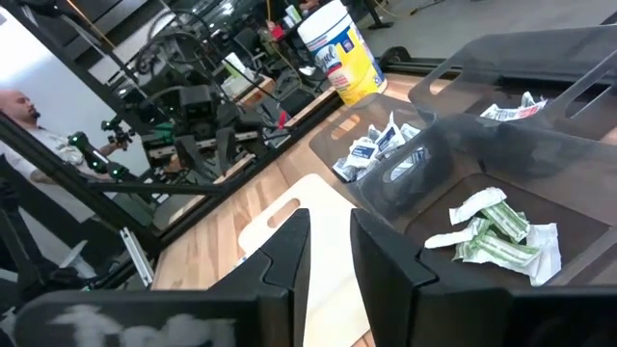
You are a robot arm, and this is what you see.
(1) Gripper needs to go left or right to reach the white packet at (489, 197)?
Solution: The white packet at (489, 197) is positioned to the gripper's right.
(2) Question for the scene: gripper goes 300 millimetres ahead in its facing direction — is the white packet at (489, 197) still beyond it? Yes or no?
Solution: No
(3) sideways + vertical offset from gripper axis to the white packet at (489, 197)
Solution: The alignment correction needed for the white packet at (489, 197) in the gripper's own frame is 171 millimetres to the right and 77 millimetres down.
